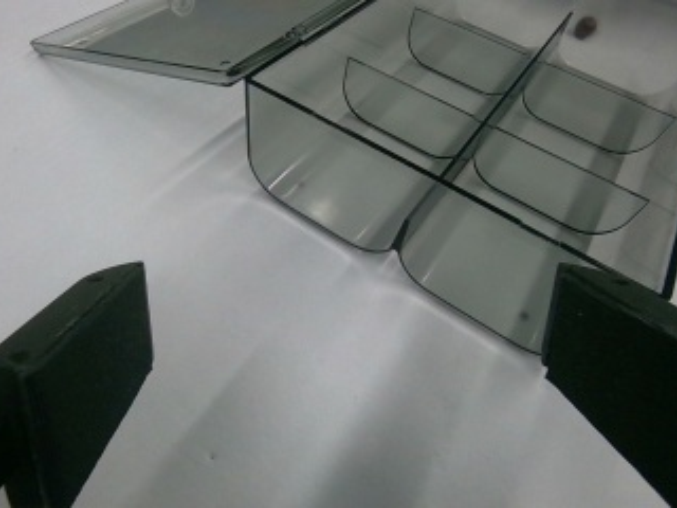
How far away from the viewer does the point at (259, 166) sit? About 158 mm
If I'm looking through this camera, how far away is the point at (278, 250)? About 157 mm
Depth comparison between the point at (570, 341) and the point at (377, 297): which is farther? The point at (377, 297)
